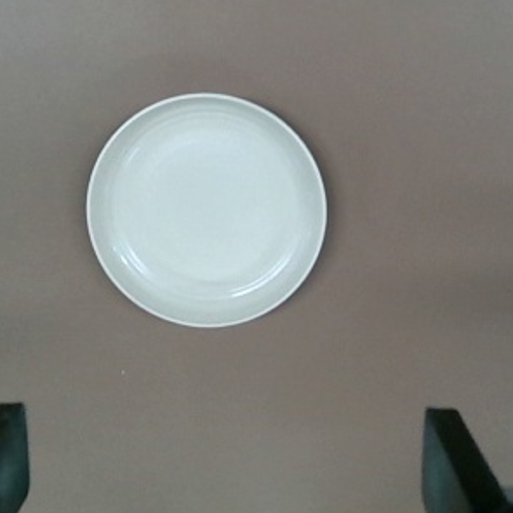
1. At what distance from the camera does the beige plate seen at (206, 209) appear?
57.5 centimeters
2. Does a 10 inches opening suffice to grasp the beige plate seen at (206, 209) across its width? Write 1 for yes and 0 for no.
1
